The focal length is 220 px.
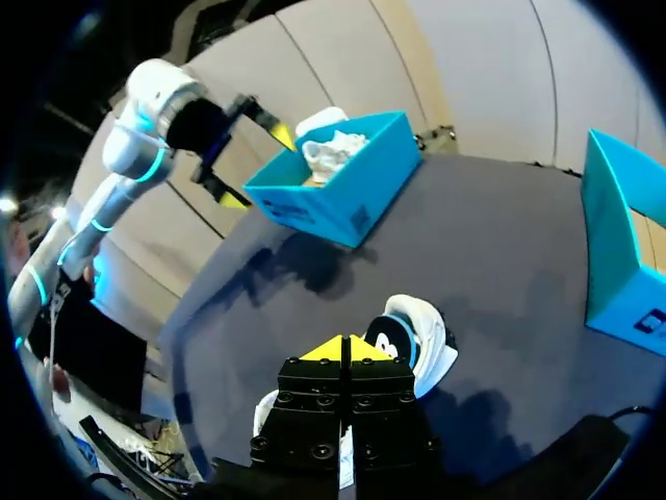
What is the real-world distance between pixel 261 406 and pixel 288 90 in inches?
78.35

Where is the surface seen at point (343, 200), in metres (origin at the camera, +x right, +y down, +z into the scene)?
(-0.006, -0.090, 0.348)

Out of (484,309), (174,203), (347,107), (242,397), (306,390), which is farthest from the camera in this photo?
(347,107)

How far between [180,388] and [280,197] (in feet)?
1.903

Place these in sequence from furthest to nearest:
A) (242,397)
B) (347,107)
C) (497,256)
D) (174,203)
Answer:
(347,107)
(174,203)
(242,397)
(497,256)

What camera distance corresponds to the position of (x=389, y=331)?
18.2 centimetres

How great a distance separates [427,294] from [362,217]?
0.590 feet

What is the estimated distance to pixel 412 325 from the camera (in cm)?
17.5

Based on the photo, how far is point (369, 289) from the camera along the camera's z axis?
0.344m

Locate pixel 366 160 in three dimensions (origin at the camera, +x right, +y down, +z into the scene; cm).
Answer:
(3.4, -16.7, 35.9)

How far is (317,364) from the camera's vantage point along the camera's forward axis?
0.083 m

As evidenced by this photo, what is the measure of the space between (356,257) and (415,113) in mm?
2176

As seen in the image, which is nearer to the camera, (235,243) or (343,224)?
(343,224)

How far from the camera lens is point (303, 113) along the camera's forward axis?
155.8 cm

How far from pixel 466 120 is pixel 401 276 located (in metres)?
1.492

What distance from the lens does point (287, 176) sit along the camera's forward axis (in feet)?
2.098

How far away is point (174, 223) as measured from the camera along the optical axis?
1164mm

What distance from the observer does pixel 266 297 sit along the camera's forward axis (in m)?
0.441

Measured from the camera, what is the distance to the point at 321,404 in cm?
6.3

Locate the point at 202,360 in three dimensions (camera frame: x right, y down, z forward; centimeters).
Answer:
(-36.1, 26.1, 41.3)

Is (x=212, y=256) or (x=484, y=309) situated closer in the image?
(x=484, y=309)

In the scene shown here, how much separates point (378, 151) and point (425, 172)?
15.0 centimetres
